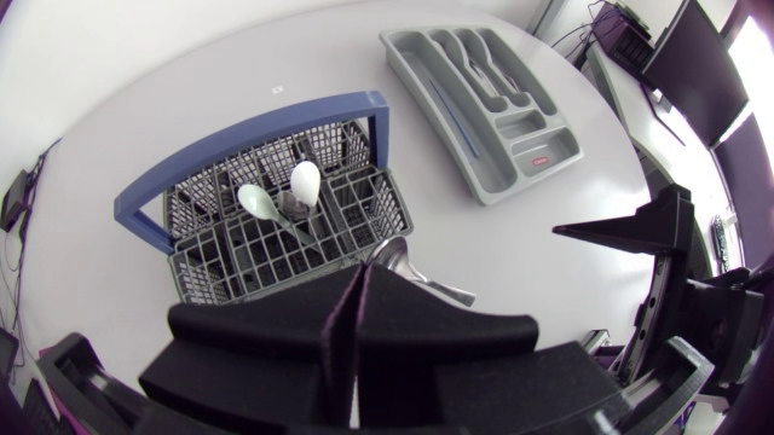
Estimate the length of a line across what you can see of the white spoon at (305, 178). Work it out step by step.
True span ≈ 3.3 cm
Endpoints: (305, 161), (305, 203)
Span in the image = 203 - 161 = 42 px
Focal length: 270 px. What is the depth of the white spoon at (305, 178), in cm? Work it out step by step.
Depth = focal length × true span / span in the image = 270 × 3.3 / 42 = 21.2 cm
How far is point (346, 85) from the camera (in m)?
0.452
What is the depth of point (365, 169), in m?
0.249
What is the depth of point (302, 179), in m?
0.198
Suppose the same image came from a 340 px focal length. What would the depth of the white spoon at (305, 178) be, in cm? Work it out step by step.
Depth = focal length × true span / span in the image = 340 × 3.3 / 42 = 26.7 cm
